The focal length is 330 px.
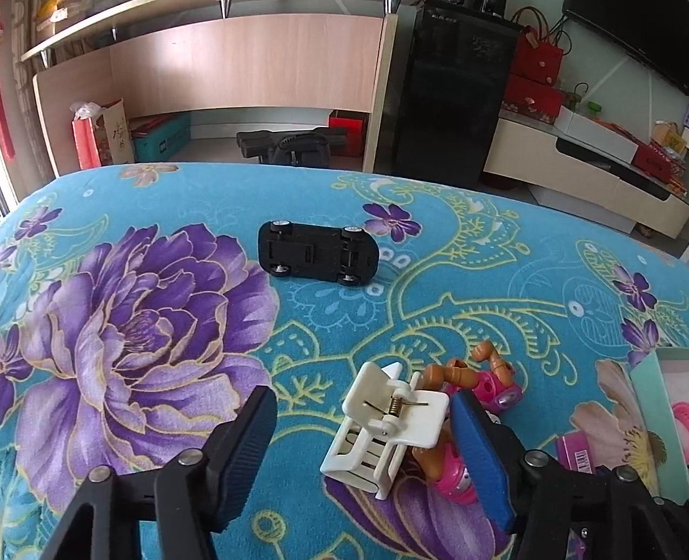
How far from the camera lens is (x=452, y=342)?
18.0cm

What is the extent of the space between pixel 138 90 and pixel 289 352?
1562mm

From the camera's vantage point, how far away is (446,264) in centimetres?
22.1

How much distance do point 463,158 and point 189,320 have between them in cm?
114.9

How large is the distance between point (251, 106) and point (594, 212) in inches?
62.11

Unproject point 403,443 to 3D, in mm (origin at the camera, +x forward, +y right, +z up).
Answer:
(102, 20, -56)

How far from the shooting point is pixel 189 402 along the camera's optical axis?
0.142 metres

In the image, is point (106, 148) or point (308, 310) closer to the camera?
point (308, 310)

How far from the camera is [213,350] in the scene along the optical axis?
0.165 m

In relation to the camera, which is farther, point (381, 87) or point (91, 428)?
point (381, 87)

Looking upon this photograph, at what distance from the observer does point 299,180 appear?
0.289 m

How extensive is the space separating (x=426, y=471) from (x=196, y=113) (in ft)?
5.608

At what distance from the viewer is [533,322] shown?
19.4cm

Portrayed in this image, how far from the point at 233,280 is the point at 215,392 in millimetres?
77

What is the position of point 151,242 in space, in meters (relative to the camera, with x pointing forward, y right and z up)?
(0.222, -0.147, 0.030)

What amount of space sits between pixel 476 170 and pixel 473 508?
119.8 centimetres

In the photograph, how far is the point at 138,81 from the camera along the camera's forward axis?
1.062 m

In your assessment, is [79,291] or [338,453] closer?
[338,453]

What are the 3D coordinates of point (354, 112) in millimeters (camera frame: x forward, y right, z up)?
(1240, 35, 690)

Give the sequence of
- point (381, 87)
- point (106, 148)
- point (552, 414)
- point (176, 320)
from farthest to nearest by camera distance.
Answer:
point (106, 148) > point (381, 87) > point (176, 320) > point (552, 414)

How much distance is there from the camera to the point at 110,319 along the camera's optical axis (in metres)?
0.171

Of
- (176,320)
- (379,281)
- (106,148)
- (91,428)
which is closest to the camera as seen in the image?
(91,428)

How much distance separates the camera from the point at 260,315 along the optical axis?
0.183 metres
